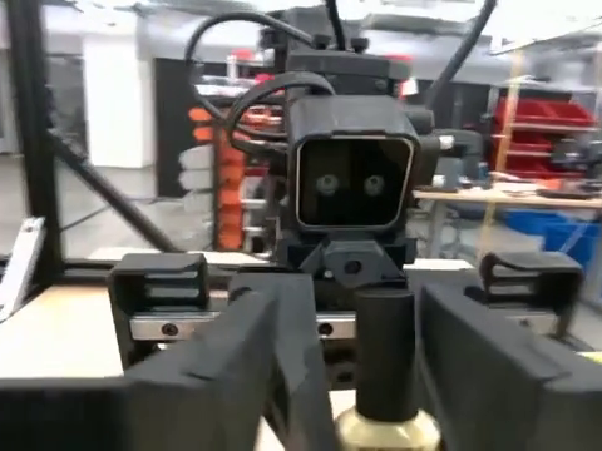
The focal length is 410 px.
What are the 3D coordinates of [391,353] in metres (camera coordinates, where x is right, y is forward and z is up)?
(0.023, 0.099, -0.032)

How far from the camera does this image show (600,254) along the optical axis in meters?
2.630

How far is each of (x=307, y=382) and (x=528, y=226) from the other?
13.880 ft

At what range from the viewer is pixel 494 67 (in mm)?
4855

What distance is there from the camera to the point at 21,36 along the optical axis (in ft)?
1.748

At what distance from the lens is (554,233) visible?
314.8 cm

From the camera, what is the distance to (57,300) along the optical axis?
1.889 feet

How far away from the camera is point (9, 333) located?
48.5 centimetres

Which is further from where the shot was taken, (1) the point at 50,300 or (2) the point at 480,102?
(2) the point at 480,102

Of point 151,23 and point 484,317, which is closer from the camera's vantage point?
point 484,317

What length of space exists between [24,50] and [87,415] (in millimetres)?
659

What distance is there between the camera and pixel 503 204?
2177 millimetres

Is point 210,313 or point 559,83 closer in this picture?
point 210,313

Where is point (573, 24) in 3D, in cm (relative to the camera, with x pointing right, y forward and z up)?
(310.0, 449.2, 228.5)

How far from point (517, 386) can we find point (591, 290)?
10.905 ft

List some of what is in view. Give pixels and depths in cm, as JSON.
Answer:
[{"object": "cap", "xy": [386, 351], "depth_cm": 9.9}]

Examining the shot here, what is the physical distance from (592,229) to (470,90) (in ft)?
8.288

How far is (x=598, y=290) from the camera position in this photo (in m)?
2.686
